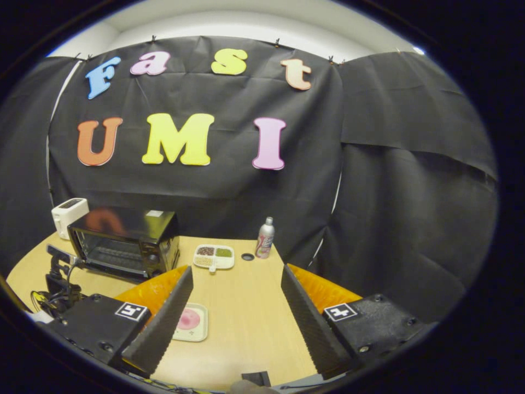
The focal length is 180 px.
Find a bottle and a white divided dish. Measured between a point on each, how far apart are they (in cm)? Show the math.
Bottle: at (264, 241), depth ≈ 67.7 cm
White divided dish: at (204, 260), depth ≈ 62.5 cm
Difference across the image ≈ 24.6 cm
Depth difference = 67.7 - 62.5 = 5.2 cm
Straight-line distance = √(difference across the image² + depth difference²) = √(24.6² + 5.2²) = 25.1 cm
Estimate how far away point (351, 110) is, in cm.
72.0
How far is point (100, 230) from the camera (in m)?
0.40
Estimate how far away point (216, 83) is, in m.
0.72
